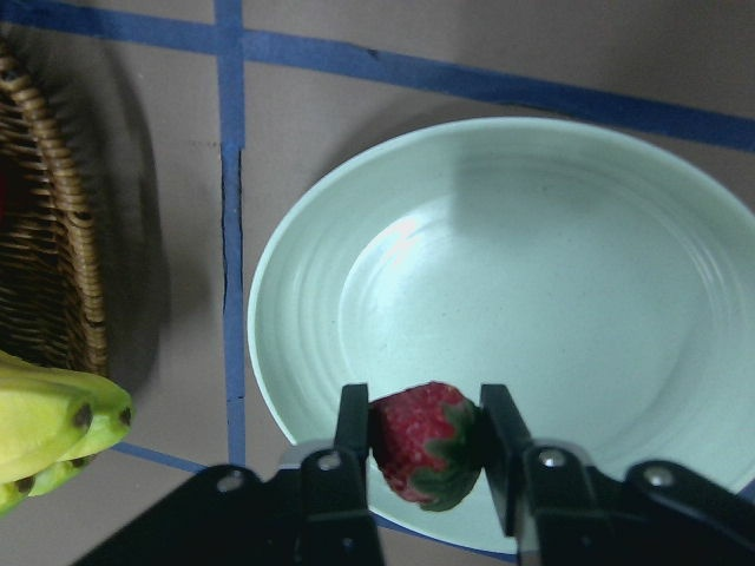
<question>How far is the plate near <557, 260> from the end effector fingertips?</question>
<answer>The gap is 7.5 centimetres.</answer>
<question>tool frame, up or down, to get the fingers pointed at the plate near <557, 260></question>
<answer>You'd move up.</answer>
